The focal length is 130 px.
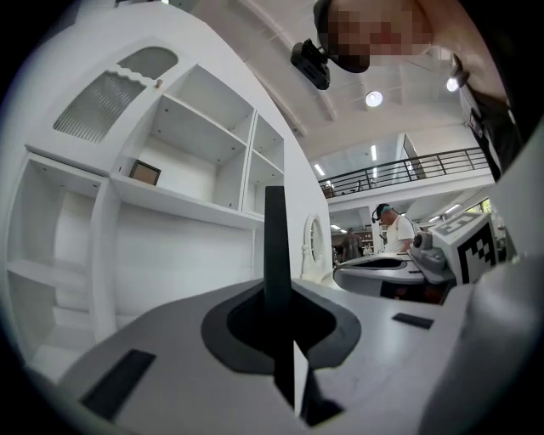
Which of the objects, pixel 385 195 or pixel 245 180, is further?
pixel 385 195

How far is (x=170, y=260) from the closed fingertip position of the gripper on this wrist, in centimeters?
56.3

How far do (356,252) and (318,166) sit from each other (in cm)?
388.6

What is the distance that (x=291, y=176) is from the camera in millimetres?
1358

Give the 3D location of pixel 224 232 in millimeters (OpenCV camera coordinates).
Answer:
(-267, 79, 667)

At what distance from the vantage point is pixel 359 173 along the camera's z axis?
3.75m

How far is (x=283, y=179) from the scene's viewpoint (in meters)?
0.73

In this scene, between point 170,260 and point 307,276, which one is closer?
point 170,260

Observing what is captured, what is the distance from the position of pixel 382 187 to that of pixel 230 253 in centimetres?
415.2

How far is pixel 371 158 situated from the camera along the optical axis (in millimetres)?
4223

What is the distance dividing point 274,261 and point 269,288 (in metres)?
0.02

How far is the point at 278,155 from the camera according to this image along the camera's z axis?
0.81 metres

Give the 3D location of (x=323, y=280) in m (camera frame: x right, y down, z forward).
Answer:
(0.500, 0.643, 1.188)

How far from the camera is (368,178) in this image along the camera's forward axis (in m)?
3.41

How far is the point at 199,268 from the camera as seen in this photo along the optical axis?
52.9 cm

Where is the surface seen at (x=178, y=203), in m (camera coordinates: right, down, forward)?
(-0.288, -0.043, 0.333)

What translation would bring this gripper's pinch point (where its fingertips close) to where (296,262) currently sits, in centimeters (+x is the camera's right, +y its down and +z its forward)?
(20.1, 36.9, 106.6)

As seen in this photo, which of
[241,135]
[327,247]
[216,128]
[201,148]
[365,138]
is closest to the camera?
[216,128]

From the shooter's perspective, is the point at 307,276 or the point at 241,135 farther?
the point at 307,276

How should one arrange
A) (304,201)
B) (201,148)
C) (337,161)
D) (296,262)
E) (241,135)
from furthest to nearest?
(337,161) → (304,201) → (296,262) → (241,135) → (201,148)

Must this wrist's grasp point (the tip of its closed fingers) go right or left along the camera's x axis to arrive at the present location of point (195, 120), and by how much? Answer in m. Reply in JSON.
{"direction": "left", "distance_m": 0.298}

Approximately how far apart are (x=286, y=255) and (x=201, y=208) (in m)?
0.38

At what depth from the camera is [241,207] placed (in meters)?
0.47

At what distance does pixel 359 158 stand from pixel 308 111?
270.1cm

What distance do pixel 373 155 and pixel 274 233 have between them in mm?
6177

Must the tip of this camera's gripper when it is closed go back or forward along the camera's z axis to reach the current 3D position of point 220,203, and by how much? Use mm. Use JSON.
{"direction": "forward", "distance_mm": 436}

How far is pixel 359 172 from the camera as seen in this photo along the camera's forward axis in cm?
364.8
